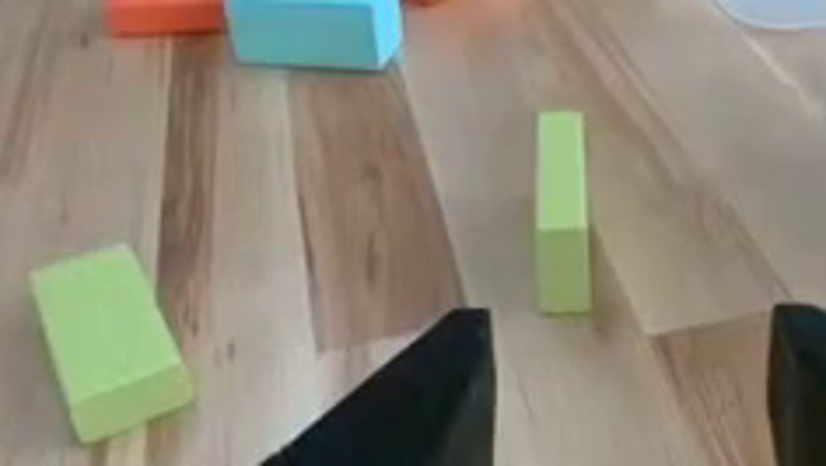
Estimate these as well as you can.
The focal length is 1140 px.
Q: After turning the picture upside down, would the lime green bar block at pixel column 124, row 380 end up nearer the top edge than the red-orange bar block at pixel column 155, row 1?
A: Yes.
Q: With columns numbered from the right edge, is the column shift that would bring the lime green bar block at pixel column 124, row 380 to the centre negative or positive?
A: Negative.
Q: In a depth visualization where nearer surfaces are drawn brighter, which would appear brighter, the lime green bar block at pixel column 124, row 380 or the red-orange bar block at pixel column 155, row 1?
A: The lime green bar block.
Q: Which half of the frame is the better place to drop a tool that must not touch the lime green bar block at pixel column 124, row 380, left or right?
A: Right.
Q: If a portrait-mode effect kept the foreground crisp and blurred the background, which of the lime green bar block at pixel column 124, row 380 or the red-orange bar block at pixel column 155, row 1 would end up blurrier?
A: The red-orange bar block.
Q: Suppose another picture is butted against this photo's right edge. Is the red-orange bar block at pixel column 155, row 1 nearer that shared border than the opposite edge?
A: No.
